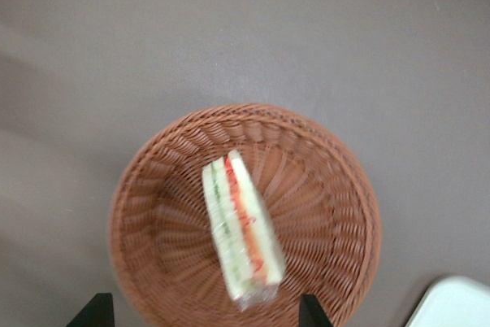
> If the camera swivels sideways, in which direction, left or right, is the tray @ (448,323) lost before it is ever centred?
left
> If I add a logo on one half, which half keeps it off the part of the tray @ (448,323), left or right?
left
